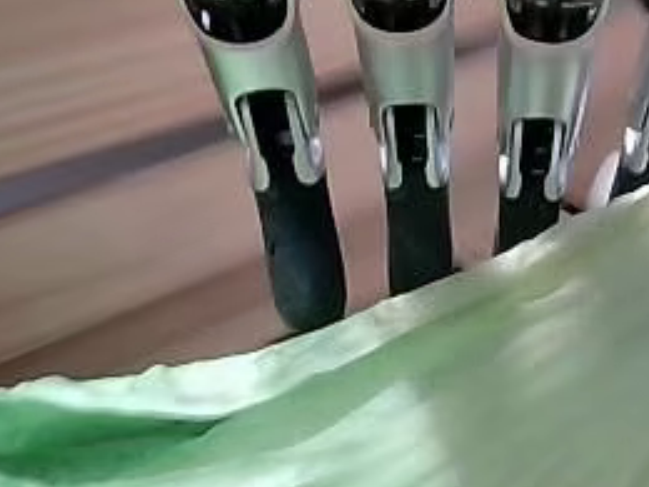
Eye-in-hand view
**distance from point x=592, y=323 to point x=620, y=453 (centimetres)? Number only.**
2.4

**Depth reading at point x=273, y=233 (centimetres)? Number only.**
15.6

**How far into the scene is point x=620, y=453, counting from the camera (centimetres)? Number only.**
12.1

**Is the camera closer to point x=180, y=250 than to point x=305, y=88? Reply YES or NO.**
NO

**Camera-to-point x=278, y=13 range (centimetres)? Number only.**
13.2

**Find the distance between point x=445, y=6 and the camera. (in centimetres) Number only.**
13.3

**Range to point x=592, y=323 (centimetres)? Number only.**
13.3

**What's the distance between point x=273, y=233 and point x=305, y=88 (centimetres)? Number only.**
2.8

